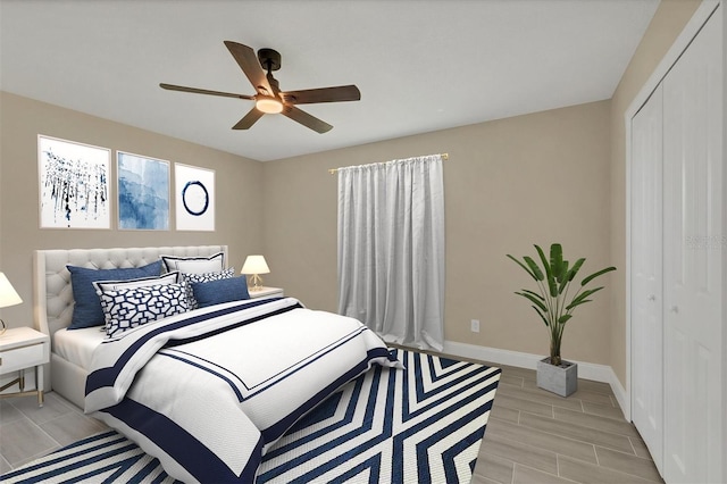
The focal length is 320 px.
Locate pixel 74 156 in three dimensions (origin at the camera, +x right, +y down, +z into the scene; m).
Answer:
(-2.79, -0.83, 3.13)

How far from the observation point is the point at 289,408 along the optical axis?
193cm

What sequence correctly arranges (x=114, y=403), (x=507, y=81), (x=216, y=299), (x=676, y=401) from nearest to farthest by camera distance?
(x=676, y=401) → (x=114, y=403) → (x=507, y=81) → (x=216, y=299)

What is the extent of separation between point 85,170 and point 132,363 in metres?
2.36

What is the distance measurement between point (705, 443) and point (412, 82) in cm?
264

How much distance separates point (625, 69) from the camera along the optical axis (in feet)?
7.91

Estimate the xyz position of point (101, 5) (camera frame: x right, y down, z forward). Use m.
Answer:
(-1.40, -1.27, 1.74)

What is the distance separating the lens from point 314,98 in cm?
221

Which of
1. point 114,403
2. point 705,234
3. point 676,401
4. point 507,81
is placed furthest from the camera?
point 507,81

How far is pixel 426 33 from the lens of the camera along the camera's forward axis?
200cm

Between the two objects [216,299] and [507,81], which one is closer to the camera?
[507,81]

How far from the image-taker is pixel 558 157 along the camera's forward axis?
3.12 meters

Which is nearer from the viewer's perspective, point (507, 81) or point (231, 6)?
point (231, 6)

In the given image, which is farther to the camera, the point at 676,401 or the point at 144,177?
the point at 144,177

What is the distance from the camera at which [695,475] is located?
1.34 metres

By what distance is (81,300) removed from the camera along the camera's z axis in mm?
2857

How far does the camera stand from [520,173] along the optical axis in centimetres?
330

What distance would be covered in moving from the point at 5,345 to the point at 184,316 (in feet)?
3.96

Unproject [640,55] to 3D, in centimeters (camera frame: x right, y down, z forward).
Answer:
(178, -120, 209)

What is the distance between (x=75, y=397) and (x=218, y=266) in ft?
5.52

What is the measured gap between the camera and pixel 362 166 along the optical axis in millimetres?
4223

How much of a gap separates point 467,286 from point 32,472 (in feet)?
11.7

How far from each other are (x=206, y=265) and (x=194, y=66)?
2.13 metres
